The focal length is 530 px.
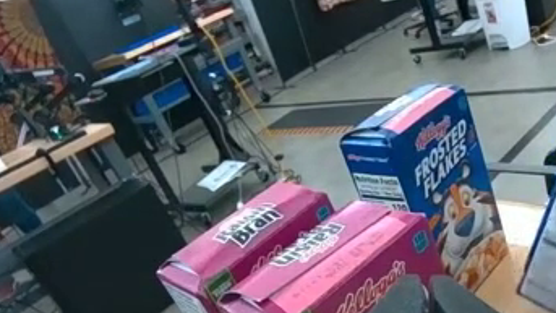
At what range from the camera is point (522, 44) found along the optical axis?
395.3cm

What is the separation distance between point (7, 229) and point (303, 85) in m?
2.821

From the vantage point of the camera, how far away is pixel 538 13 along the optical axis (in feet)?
13.060

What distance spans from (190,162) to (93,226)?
1882 mm

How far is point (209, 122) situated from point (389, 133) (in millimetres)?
3253

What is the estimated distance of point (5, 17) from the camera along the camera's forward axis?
164.12 inches

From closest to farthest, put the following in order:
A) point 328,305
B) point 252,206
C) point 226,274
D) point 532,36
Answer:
point 328,305 → point 226,274 → point 252,206 → point 532,36

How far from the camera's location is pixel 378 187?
0.288m

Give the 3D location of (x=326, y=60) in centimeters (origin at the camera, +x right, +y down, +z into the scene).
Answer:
(54.4, -102.5, 578.2)

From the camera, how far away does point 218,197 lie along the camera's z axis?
3.338 metres

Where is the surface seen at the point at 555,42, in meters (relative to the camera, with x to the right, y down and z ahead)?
(2.068, -0.867, 3.715)

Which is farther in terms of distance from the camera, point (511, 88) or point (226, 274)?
point (511, 88)

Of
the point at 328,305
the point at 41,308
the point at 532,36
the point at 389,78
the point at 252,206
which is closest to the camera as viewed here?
the point at 328,305

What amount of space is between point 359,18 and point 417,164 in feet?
19.047

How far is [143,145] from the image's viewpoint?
11.454 ft

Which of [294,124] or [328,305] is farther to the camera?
[294,124]

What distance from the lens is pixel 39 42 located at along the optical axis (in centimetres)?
427.3

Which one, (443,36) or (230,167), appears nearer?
(230,167)

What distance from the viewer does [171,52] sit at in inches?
126.65

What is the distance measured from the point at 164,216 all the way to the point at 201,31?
126.9 centimetres

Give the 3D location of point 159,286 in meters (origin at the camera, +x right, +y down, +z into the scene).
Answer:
(-0.537, 0.605, 2.529)

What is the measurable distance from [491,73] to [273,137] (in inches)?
68.96

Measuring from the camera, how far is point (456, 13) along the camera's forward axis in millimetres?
4694
